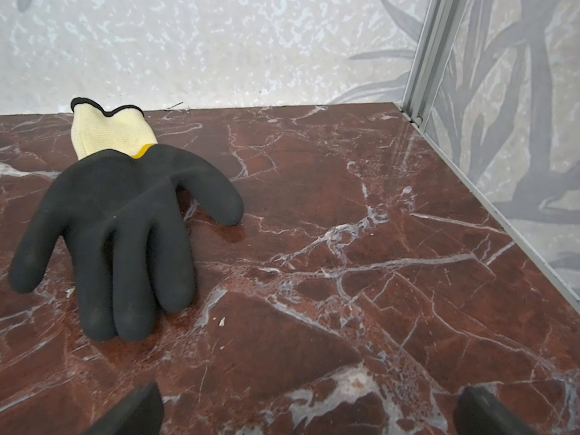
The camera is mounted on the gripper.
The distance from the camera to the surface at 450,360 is 19 centimeters.
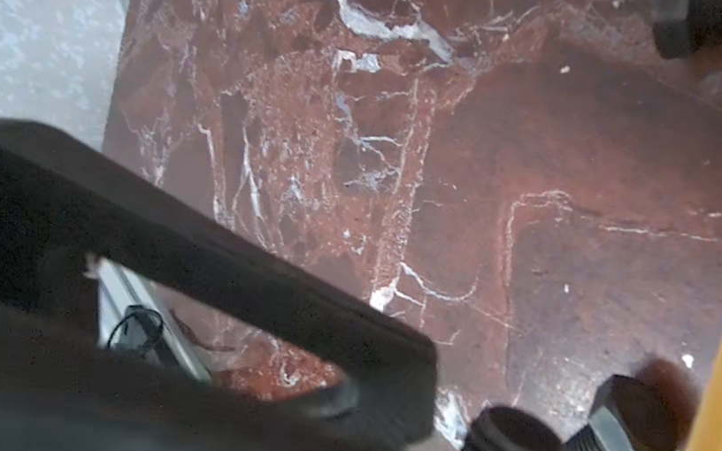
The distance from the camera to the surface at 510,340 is 21 centimeters.
